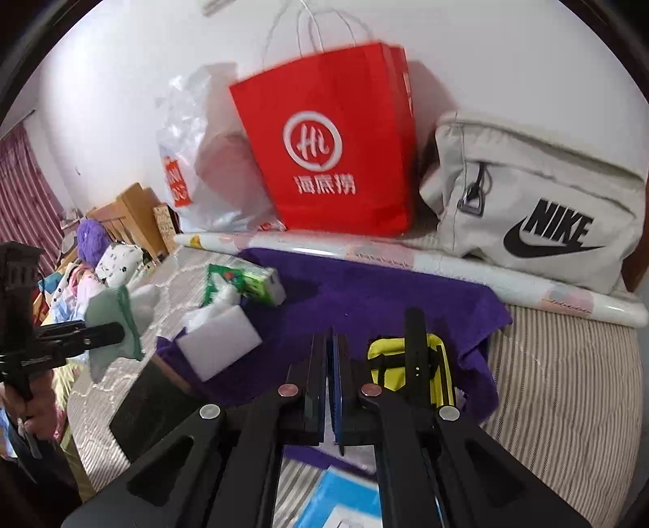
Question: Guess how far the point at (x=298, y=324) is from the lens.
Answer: Estimated at 0.287 metres.

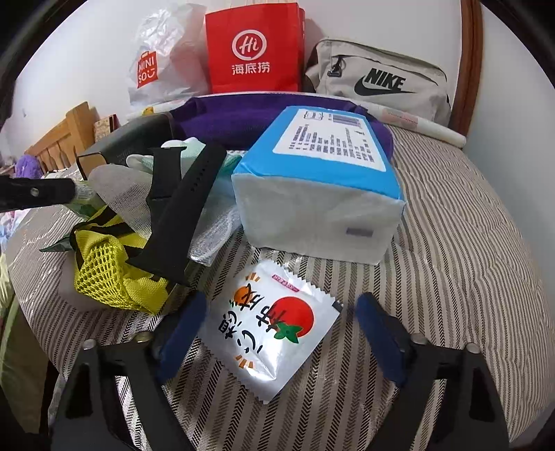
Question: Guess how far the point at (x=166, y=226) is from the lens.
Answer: Estimated at 0.099 metres.

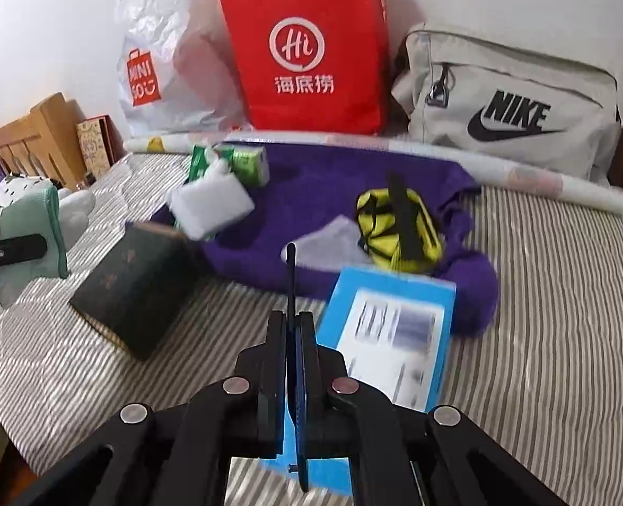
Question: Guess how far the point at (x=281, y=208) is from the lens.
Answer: Estimated at 0.386 metres.

